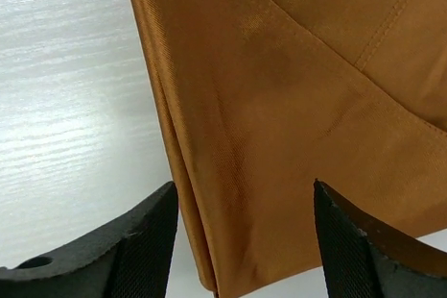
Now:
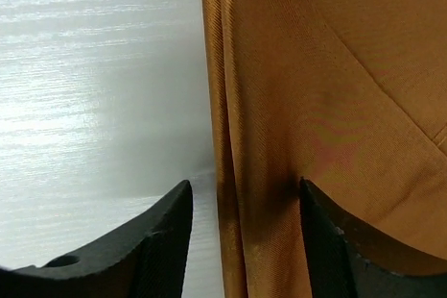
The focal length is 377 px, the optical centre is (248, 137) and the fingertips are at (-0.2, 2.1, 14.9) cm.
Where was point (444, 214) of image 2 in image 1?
[378, 134]
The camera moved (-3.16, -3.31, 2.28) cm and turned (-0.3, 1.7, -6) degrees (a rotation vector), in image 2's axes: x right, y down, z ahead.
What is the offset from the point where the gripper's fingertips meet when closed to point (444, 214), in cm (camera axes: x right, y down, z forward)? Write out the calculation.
Same point in image 1: (378, 134)
Lens distortion: small
Corrected for the turn = (378, 134) rotated by (0.3, -1.7, 6) degrees = (365, 145)
Parallax in x = 365 - 444 = -79 px
Pixels from centre = 365 - 248 = 117 px
Depth = (focal length * move right - pixels from centre * move ahead) / parallax = (377 * (-3.16) - 117 * 2.28) / (-79) = (-1191.32 - 266.76) / (-79) = -1458.08 / (-79) = 18.5 cm
Right of the camera = (x - centre x) * depth / focal length = (444 - 248) * 18.5 / 377 = 9.6 cm
Down from the camera = (y - centre y) * depth / focal length = (214 - 137) * 18.5 / 377 = 3.8 cm
From the fingertips = (right, down, depth) - fingertips = (9.6, 3.8, 18.5) - (-0.2, 2.1, 14.9) = (9.8, 1.7, 3.6) cm
Would closing now pinch that exact spot? no
